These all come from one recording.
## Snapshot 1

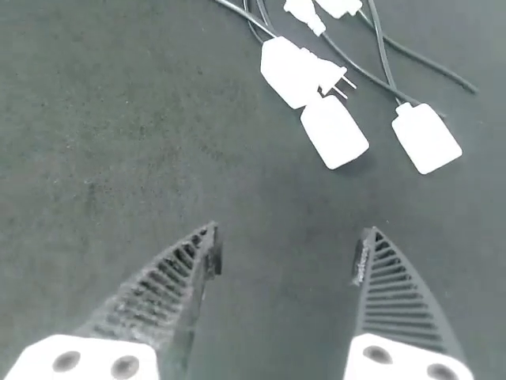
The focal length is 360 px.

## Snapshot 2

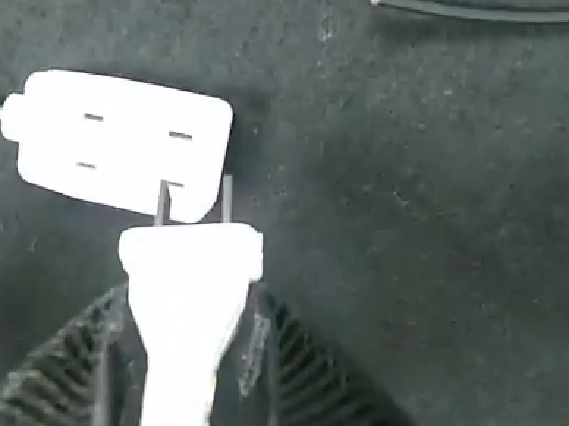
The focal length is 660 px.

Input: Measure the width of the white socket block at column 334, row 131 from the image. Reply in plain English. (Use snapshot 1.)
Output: 3.6 centimetres wide.
